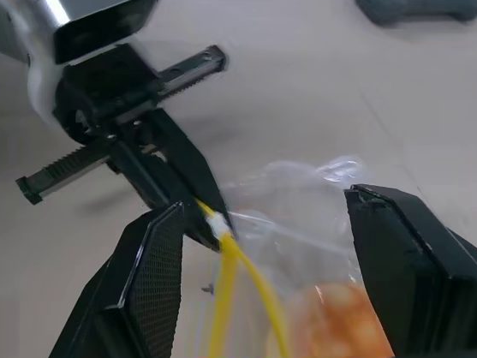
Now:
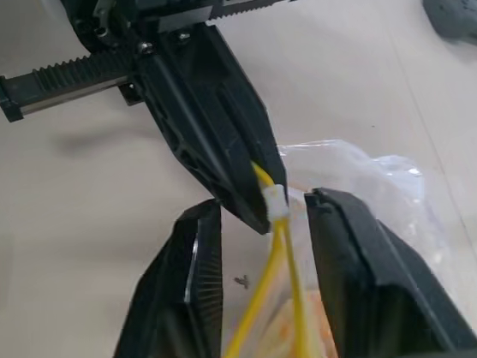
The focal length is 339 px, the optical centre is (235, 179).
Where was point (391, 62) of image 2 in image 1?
[329, 65]
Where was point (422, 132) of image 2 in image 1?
[371, 118]
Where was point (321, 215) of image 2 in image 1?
on the gripper
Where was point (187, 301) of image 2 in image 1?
on the gripper
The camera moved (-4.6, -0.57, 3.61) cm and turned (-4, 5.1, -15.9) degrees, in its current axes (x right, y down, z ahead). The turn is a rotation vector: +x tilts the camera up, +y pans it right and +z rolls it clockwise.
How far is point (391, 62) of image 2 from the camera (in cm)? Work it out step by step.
Same point in image 1: (329, 65)
Lens distortion: small
Corrected for the turn = (329, 65) rotated by (4, -5.1, 15.9) degrees = (330, 68)
Shift in x = 330 - 391 = -61 px
Pixels from centre = 330 - 235 = 95 px
Depth = (focal length × move right - pixels from centre × move ahead) / shift = (339 × (-4.6) - 95 × 3.61) / (-61) = (-1559.4 - 342.95) / (-61) = -1902.35 / (-61) = 31.2 cm
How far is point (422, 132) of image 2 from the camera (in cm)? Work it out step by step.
Same point in image 1: (371, 118)
Lens distortion: small
Corrected for the turn = (371, 118) rotated by (4, -5.1, 15.9) degrees = (353, 131)
Shift in x = 353 - 422 = -69 px
Pixels from centre = 353 - 235 = 118 px
Depth = (focal length × move right - pixels from centre × move ahead) / shift = (339 × (-4.6) - 118 × 3.61) / (-69) = (-1559.4 - 425.98) / (-69) = -1985.38 / (-69) = 28.8 cm
